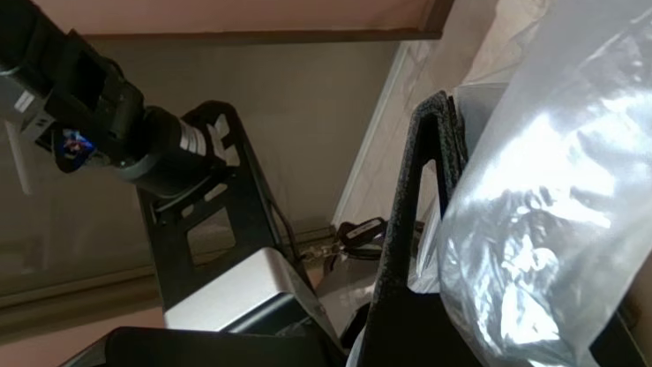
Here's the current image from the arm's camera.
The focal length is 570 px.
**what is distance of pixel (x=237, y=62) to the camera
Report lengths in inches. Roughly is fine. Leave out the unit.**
36

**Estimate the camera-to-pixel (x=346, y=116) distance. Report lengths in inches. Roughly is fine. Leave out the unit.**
45

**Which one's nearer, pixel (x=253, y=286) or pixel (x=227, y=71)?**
pixel (x=253, y=286)

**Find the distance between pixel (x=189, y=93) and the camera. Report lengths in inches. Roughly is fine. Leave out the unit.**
36

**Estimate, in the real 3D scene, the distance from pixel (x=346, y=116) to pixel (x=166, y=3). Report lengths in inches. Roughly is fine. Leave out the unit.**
18

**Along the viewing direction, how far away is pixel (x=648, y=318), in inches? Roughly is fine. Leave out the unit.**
25

